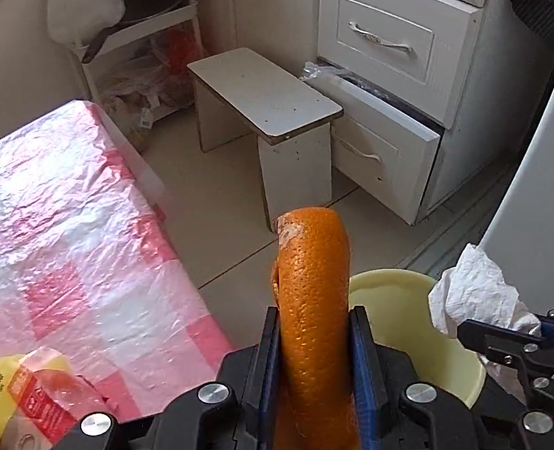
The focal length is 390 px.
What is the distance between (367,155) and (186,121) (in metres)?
0.620

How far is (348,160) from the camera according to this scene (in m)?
0.792

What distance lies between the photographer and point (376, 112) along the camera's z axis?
651mm

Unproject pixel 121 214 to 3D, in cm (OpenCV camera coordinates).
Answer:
(-13.6, -0.9, 31.9)

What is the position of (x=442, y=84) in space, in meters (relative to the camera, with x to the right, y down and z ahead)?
(0.256, -0.221, 0.537)

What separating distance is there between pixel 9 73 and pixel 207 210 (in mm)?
766

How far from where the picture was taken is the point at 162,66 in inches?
41.79

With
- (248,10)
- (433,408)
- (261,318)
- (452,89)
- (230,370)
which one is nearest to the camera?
(433,408)

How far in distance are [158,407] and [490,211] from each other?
89.4 centimetres

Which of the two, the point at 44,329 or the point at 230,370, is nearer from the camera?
the point at 230,370

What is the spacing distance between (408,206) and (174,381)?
59.5 cm

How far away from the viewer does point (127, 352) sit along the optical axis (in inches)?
9.32

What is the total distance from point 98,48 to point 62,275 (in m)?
0.716

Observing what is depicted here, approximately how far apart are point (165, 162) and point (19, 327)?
0.803 m

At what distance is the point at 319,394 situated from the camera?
93 millimetres

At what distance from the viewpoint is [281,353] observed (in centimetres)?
10.3

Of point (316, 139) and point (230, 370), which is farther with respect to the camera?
point (316, 139)

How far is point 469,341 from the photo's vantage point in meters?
0.178

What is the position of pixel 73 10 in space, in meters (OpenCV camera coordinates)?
(-0.492, -0.499, 0.722)

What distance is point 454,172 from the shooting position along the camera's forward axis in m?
0.711

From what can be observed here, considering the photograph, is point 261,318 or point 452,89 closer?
point 452,89

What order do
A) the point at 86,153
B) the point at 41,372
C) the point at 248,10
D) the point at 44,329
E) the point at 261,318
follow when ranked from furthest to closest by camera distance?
the point at 248,10, the point at 261,318, the point at 86,153, the point at 44,329, the point at 41,372

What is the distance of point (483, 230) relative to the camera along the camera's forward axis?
0.821 meters
